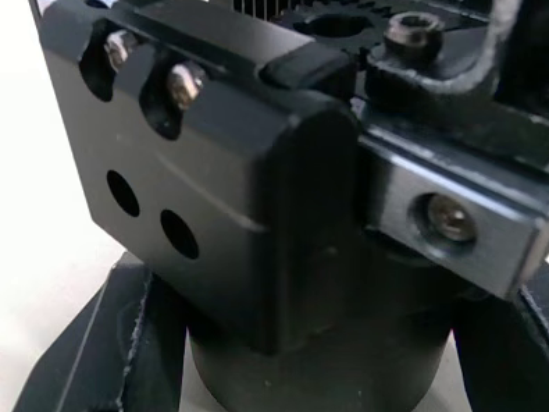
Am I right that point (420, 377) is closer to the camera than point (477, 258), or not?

no

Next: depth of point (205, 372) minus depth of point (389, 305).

roughly 2.4 cm

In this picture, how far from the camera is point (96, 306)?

roughly 6.7 cm

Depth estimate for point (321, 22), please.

roughly 6.9 cm

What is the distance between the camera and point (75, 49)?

roughly 5.8 cm

